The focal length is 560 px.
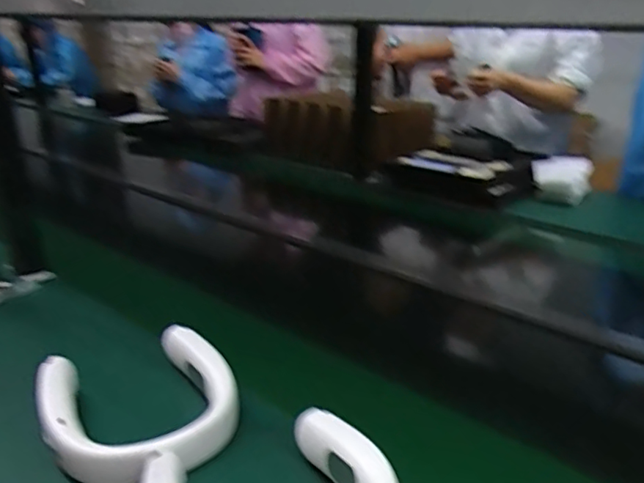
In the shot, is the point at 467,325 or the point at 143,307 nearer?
the point at 143,307

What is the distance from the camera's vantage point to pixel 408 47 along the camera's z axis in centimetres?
236.6

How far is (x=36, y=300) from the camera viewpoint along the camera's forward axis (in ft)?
2.72

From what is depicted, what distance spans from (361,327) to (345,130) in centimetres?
65.3

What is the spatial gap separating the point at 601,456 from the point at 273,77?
190.9 cm

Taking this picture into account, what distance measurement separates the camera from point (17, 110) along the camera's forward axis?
257.7cm

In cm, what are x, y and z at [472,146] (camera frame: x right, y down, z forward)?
(46.8, -29.4, 173.7)

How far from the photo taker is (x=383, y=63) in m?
2.46

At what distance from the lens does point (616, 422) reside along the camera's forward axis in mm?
1779

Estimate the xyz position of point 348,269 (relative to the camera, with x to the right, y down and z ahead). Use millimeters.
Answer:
(88, 91, 1801)

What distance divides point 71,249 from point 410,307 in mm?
1104

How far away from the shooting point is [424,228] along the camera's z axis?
1.73m

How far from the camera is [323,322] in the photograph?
1872 millimetres

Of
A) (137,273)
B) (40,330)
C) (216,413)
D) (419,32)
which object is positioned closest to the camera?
(216,413)

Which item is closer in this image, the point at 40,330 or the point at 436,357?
the point at 40,330

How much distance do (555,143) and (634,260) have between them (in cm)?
62.5

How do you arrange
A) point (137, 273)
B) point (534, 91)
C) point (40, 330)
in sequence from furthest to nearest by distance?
point (534, 91) > point (137, 273) > point (40, 330)

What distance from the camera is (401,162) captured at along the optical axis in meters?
1.52

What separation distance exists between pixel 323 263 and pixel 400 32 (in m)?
1.14

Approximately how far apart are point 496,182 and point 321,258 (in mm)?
613

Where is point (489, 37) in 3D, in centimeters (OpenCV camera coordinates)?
(53.0, -64.0, 178.3)

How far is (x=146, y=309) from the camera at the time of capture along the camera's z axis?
114.1 centimetres

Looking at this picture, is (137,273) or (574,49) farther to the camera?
(574,49)
